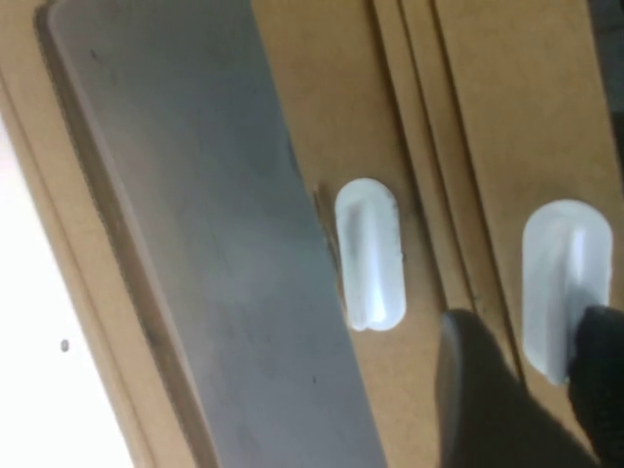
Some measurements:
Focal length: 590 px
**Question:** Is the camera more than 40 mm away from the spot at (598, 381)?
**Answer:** yes

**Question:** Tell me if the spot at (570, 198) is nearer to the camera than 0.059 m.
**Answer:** no

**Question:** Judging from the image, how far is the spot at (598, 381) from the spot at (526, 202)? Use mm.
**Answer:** around 38 mm

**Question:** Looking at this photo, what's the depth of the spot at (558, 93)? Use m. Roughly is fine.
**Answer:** around 0.12 m

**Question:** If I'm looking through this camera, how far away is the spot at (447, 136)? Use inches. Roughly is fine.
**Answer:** around 5 in

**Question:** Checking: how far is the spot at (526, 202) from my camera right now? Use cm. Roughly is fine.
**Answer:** around 12 cm

